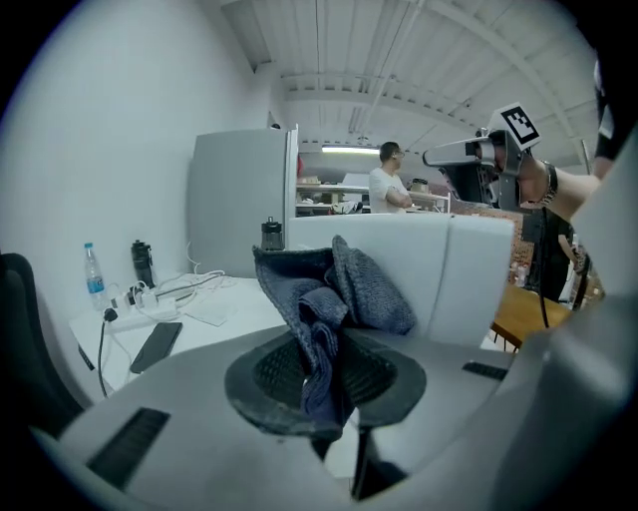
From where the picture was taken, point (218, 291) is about 0.500 m away.
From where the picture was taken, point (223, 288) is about 0.529 m away.
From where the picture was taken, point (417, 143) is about 2.537 m away.
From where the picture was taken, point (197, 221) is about 0.632 m away.
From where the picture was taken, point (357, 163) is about 3.381 m away.
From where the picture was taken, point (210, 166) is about 0.596 m away.
